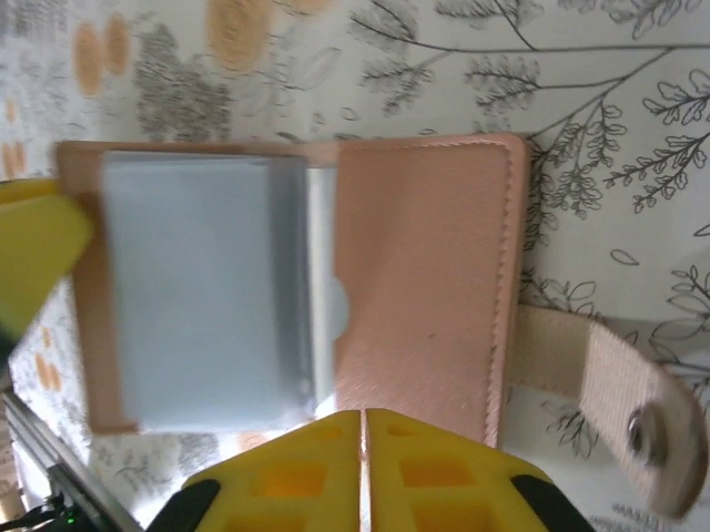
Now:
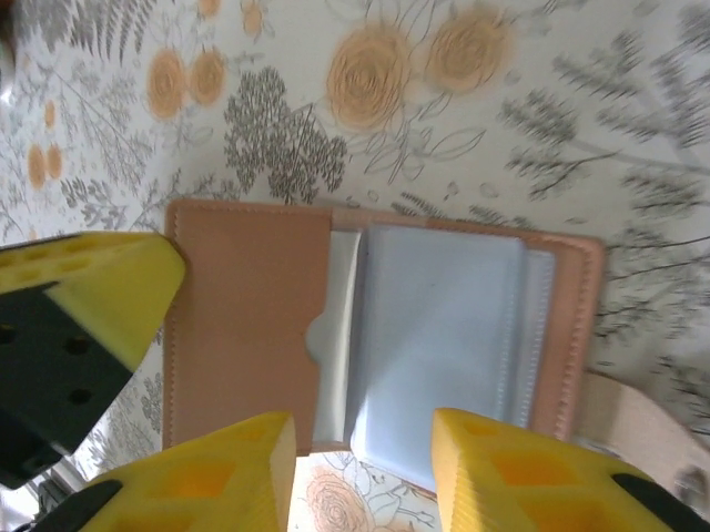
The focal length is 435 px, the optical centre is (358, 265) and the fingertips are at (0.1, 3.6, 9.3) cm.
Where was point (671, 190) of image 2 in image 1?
[511, 78]
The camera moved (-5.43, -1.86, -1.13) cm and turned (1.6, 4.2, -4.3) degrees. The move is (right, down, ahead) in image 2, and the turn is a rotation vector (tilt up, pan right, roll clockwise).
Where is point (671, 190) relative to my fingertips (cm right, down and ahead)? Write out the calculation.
Same point in image 1: (511, 78)
Lens distortion: small
With the camera's turn undone = (511, 78) rotated by (-1.6, -4.2, 4.3) degrees = (487, 107)
Shift in x = 487 - 671 = -184 px
Pixels from centre = 487 - 358 = 129 px
Depth = (focal length * move right - pixels from centre * move ahead) / shift = (435 * (-5.43) - 129 * (-1.13)) / (-184) = (-2362.05 - (-145.77)) / (-184) = -2216.28 / (-184) = 12.0 cm
Right of the camera: about 8.8 cm
Down from the camera: about -2.1 cm
From the fingertips = (right, down, depth) - fingertips = (8.8, -2.1, 12.0) - (0.1, 3.6, 9.3) = (8.7, -5.7, 2.7) cm
Would closing now pinch that exact spot? no
